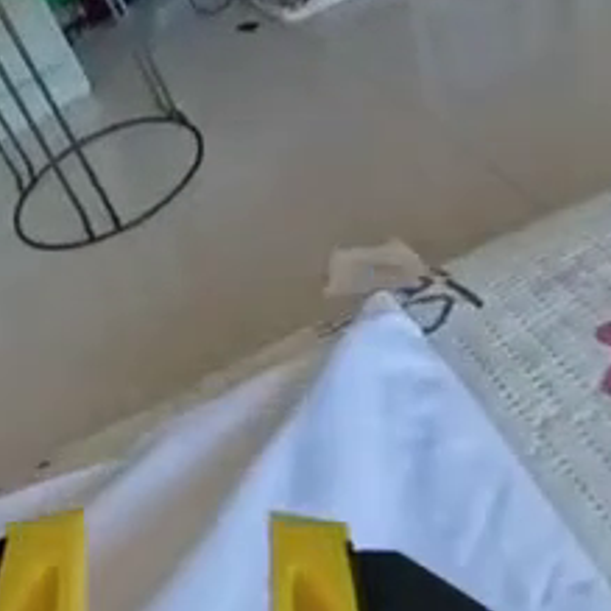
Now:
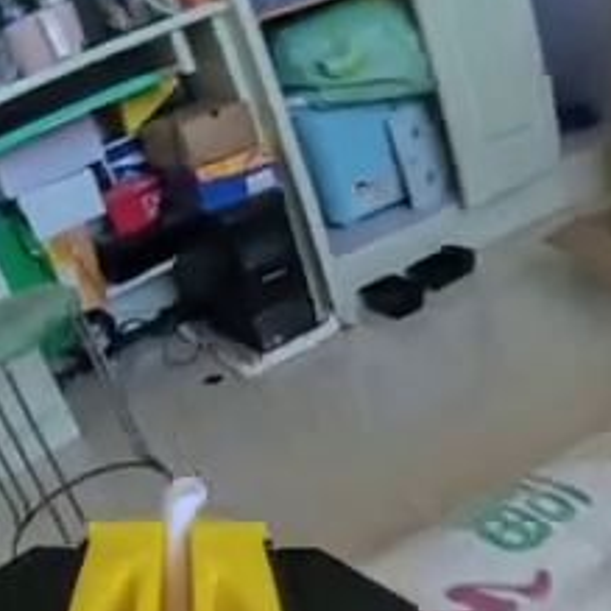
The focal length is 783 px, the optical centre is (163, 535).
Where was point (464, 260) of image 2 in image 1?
out of view
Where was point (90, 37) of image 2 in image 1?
out of view
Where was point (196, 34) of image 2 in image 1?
out of view
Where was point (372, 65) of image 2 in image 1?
out of view
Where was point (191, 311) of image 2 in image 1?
out of view
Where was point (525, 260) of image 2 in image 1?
out of view
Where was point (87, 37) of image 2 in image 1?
out of view
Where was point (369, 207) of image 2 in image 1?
out of view
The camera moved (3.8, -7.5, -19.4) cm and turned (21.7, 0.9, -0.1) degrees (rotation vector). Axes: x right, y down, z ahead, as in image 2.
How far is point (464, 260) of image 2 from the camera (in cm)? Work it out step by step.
Match in image 1: out of view, so can't triangulate
Depth ≈ 197.3 cm
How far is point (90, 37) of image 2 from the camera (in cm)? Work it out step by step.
Match in image 1: out of view, so can't triangulate
Depth ≈ 164.2 cm
